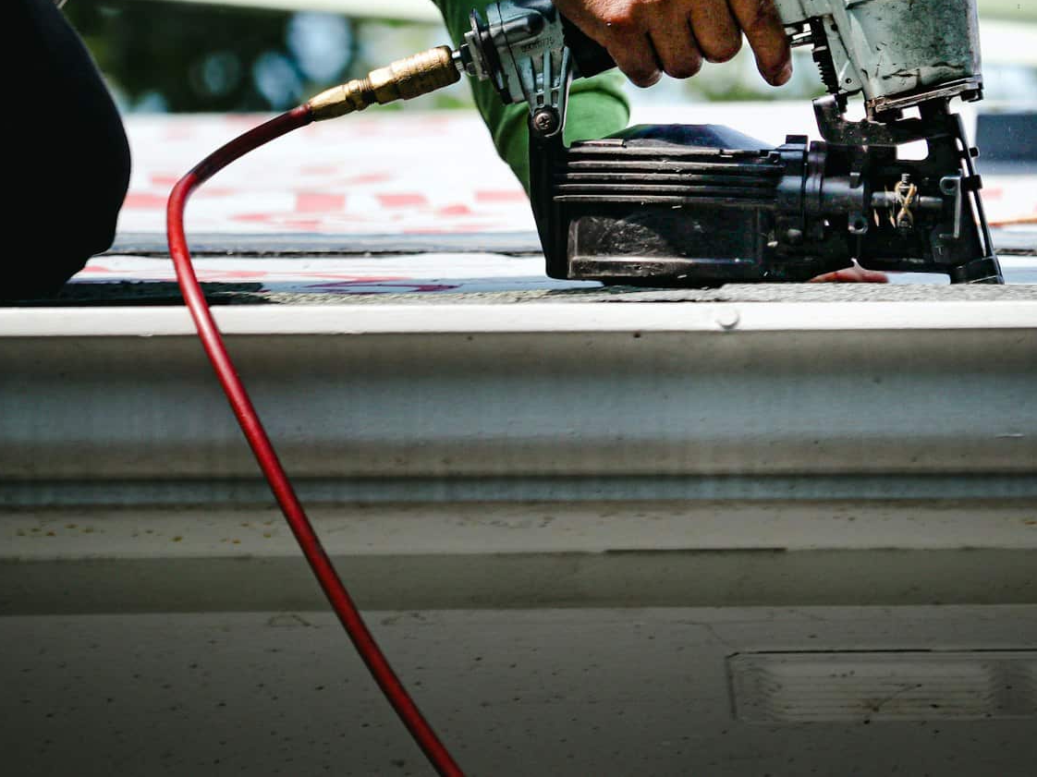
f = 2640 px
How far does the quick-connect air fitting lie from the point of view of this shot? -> ~4.5 feet
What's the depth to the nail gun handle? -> ~4.5 feet
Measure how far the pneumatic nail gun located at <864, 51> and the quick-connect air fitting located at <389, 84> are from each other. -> ~0.8 feet
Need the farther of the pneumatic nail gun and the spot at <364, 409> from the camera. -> The pneumatic nail gun
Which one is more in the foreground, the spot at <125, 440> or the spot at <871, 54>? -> The spot at <125, 440>
